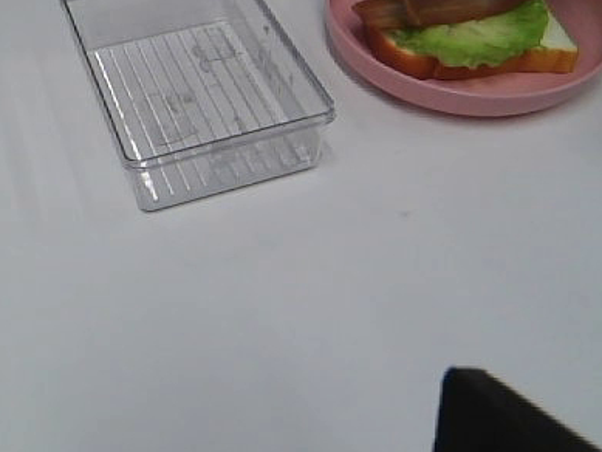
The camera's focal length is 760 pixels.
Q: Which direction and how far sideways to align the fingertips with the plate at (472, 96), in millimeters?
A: Probably 178 millimeters to the right.
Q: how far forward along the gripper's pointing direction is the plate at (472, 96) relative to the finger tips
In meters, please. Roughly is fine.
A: Estimated 0.39 meters.
